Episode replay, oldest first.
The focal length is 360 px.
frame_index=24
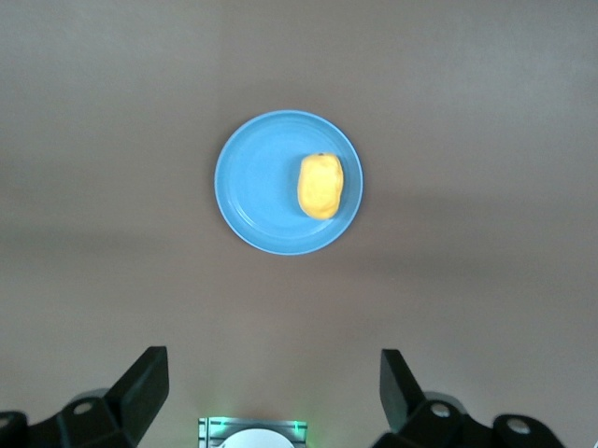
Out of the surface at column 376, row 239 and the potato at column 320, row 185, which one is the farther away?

The surface at column 376, row 239.

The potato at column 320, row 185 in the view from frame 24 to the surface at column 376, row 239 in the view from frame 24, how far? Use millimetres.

137 mm.

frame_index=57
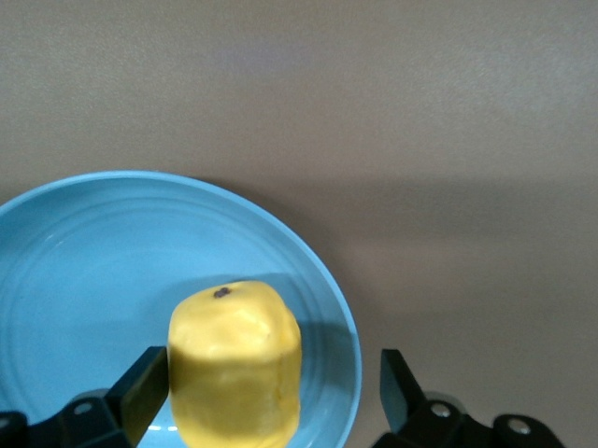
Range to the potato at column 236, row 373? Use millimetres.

141 mm.

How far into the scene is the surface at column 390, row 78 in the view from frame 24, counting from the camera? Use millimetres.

469 mm.

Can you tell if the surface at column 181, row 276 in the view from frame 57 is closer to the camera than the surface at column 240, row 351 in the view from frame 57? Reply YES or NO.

NO.

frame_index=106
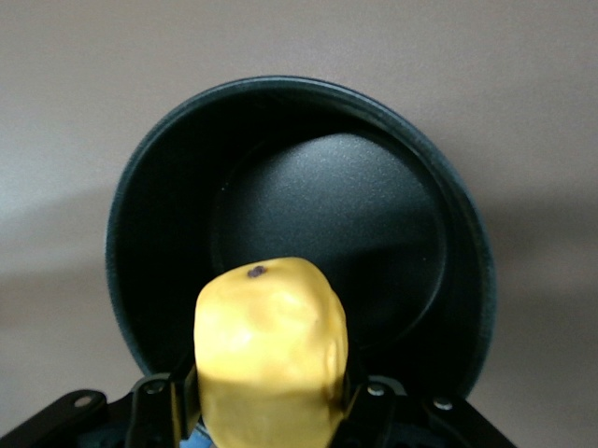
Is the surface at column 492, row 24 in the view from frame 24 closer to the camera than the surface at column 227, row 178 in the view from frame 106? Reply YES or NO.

NO.

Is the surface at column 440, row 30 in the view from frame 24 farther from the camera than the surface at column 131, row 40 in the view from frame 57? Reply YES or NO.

YES.

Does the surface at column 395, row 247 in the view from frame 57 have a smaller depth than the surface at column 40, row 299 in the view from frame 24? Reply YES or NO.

YES.

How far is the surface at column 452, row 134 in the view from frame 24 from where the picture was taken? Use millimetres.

494 mm.

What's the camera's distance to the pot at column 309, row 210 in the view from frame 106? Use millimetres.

227 mm.

